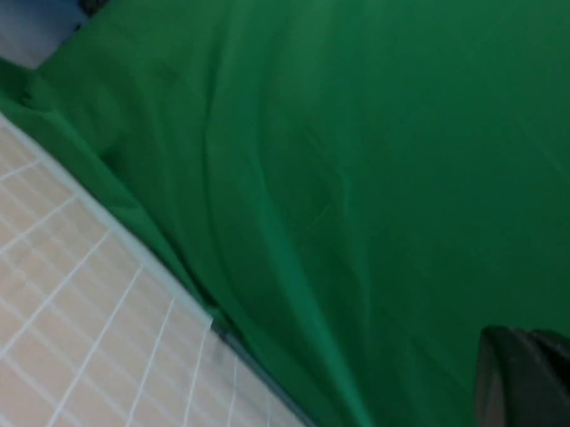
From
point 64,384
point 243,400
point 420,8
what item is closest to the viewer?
point 64,384

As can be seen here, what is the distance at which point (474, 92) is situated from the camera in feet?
2.097

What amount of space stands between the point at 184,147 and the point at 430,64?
29.0 cm

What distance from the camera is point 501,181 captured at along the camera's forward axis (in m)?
0.662

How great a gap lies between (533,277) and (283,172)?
335 millimetres

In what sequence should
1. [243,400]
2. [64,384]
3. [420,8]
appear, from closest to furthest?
[64,384] < [243,400] < [420,8]

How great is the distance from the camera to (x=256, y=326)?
68.1cm

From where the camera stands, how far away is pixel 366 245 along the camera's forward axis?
2.216ft

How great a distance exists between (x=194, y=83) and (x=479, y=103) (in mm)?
322

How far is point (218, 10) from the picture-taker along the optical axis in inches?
24.03

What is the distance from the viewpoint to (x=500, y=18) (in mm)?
622

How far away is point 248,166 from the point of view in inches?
25.35

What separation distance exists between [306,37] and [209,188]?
0.649 ft

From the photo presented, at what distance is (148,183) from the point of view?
0.644m

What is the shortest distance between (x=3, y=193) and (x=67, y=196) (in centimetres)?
9.5

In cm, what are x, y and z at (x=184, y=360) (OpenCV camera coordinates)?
(-9.3, 13.7, 53.1)

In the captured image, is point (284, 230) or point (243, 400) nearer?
point (243, 400)

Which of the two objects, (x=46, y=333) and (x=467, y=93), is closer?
(x=46, y=333)

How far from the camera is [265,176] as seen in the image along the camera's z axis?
25.52 inches

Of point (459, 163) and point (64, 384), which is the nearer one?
point (64, 384)

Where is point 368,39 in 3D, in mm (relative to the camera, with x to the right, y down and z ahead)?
(92, -193, 625)

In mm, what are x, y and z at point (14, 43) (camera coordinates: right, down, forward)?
(-352, -222, 765)

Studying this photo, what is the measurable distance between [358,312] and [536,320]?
0.225 meters
